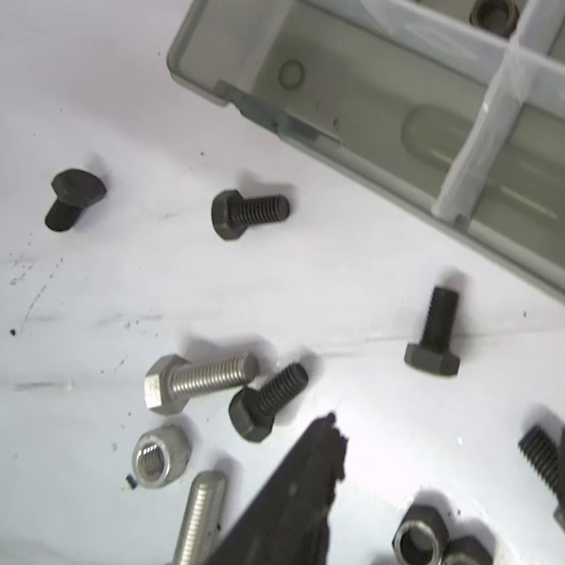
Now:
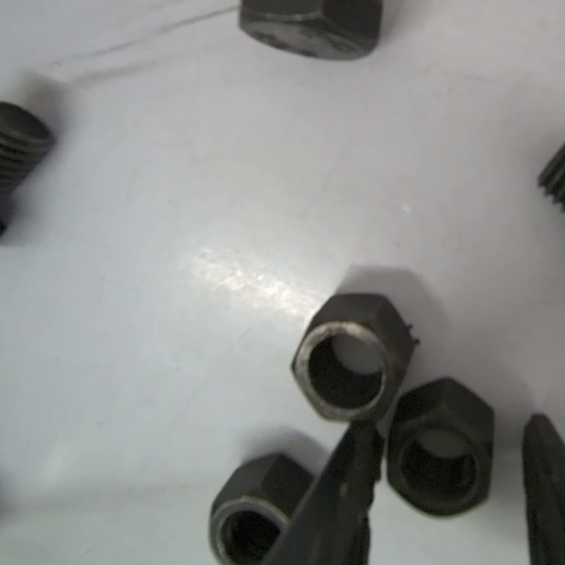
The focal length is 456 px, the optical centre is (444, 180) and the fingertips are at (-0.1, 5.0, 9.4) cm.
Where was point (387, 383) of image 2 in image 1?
[435, 553]
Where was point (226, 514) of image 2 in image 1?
out of view
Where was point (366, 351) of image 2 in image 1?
[425, 538]
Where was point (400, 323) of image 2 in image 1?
[442, 522]
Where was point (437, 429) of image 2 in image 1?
out of view
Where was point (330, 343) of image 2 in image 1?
[410, 532]
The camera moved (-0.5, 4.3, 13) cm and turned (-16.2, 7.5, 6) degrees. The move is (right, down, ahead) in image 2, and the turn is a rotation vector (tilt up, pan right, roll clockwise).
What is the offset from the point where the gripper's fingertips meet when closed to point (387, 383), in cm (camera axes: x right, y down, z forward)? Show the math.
Same point in image 1: (435, 553)
Lens distortion: small, but non-square pixels can throw off triangulation
Estimated depth ≈ 8.7 cm
Right of the camera ≈ -1.1 cm
Down from the camera ≈ 3.6 cm
From the fingertips = (right, down, depth) - fingertips = (-1.1, 3.6, 8.7) - (-0.1, 5.0, 9.4) = (-1.0, -1.4, -0.7) cm
Would the fingertips close on that exact spot? maybe
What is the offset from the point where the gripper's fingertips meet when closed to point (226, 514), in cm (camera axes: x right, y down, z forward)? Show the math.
Same point in image 1: out of view, so can't triangulate
Estimated depth ≈ 9.6 cm
Right of the camera ≈ -4.6 cm
Down from the camera ≈ 6.6 cm
From the fingertips = (right, down, depth) - fingertips = (-4.6, 6.6, 9.6) - (-0.1, 5.0, 9.4) = (-4.5, 1.6, 0.2) cm
Would the fingertips close on that exact spot? maybe
